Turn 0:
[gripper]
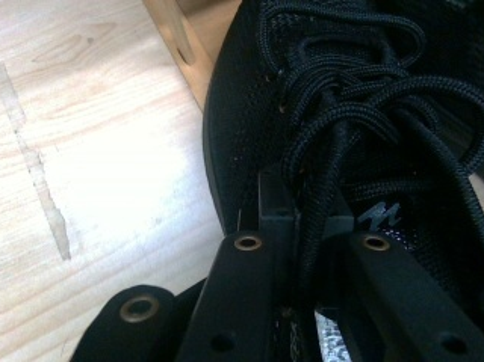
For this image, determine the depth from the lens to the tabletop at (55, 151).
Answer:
210 millimetres
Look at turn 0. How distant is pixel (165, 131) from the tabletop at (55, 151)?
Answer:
69 millimetres
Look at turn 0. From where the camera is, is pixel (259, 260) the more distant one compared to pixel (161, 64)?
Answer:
no
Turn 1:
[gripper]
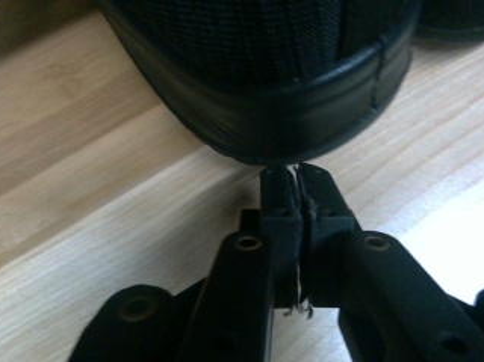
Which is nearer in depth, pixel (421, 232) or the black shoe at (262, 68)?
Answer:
the black shoe at (262, 68)
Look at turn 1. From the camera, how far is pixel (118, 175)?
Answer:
125 millimetres
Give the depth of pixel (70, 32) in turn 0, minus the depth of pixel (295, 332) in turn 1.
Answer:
124 millimetres
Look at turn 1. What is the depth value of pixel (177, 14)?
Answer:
72 millimetres
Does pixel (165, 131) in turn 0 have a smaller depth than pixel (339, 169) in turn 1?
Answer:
no
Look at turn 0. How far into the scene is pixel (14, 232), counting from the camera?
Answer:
195 millimetres
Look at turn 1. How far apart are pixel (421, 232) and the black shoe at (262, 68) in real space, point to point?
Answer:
90 millimetres
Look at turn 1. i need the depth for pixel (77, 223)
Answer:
130 millimetres
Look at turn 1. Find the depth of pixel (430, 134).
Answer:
128 millimetres
